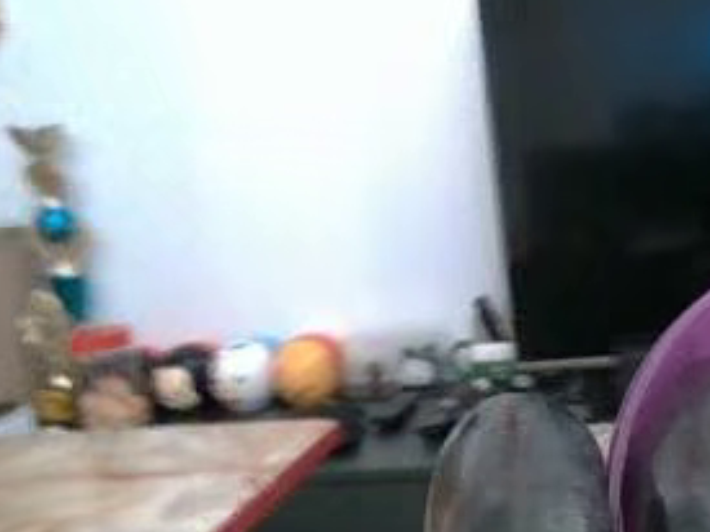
If you measured straight from pixel column 225, row 460 to pixel column 171, row 522 with a ruler, what would you get?
[A] 28 centimetres
[B] 4 centimetres
[C] 15 centimetres
[D] 8 centimetres
[C] 15 centimetres

How far away does pixel column 672, row 417 sit from the point where this was shot?
[A] 4 centimetres
[B] 19 centimetres
[C] 2 centimetres
[D] 9 centimetres
[D] 9 centimetres

From pixel column 318, row 442, how far is pixel column 602, row 504?
[A] 90 centimetres
[B] 64 centimetres
[A] 90 centimetres

